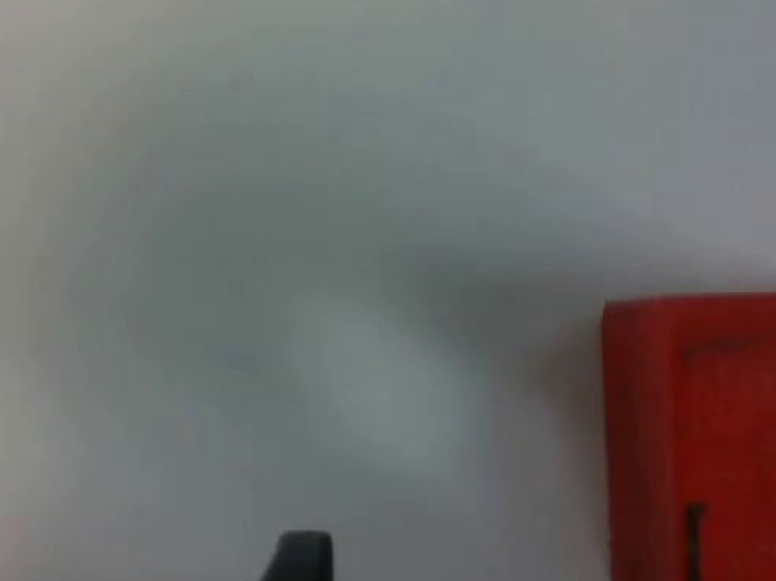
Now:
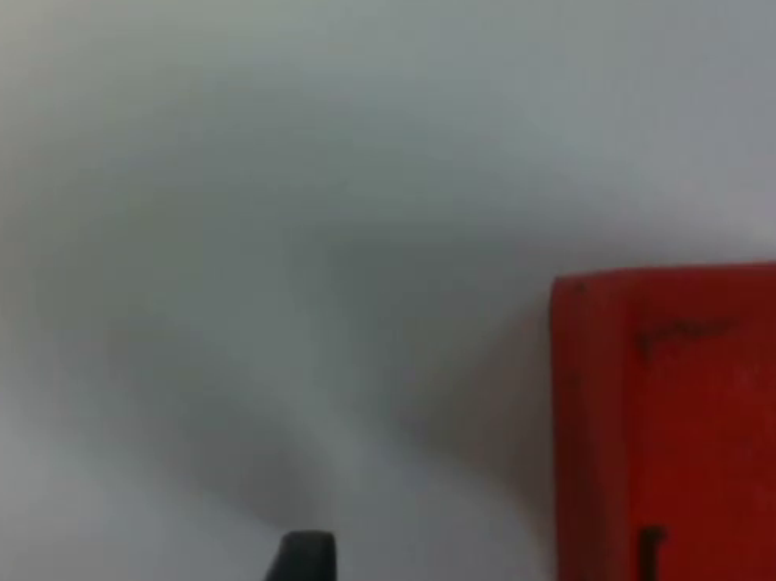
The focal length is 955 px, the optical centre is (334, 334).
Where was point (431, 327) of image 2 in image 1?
[502, 338]
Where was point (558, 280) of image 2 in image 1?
[608, 304]
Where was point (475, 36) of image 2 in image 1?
[546, 92]
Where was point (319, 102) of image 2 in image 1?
[411, 144]
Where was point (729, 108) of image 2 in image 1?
[764, 158]
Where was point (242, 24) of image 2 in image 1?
[348, 77]
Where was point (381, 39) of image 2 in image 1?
[466, 93]
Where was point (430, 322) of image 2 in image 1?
[501, 334]
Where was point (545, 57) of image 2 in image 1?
[606, 110]
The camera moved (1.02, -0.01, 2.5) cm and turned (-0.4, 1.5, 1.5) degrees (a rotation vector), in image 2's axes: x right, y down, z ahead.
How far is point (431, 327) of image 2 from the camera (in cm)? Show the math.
In image 1: (502, 338)
Lens distortion: small
Corrected for the turn = (502, 338) rotated by (0.4, -1.5, -1.5) degrees = (476, 327)
Parallax in x = 476 - 431 = 45 px
Pixels from centre = 476 - 334 = 142 px
Depth = (focal length * move right - pixels from centre * move ahead) / parallax = (955 * 1.02 - 142 * 2.5) / 45 = (974.1 - 355) / 45 = 619.1 / 45 = 13.8 cm
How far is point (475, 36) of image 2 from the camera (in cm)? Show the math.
In image 1: (546, 92)
Lens distortion: small
Corrected for the turn = (546, 92) rotated by (0.4, -1.5, -1.5) degrees = (514, 81)
Parallax in y = 81 - 36 = 45 px
Pixels from centre = 81 - 334 = -253 px
Depth = (focal length * move down - pixels from centre * move ahead) / parallax = (955 * (-0.01) - (-253) * 2.5) / 45 = (-9.55 - (-632.5)) / 45 = 622.95 / 45 = 13.8 cm
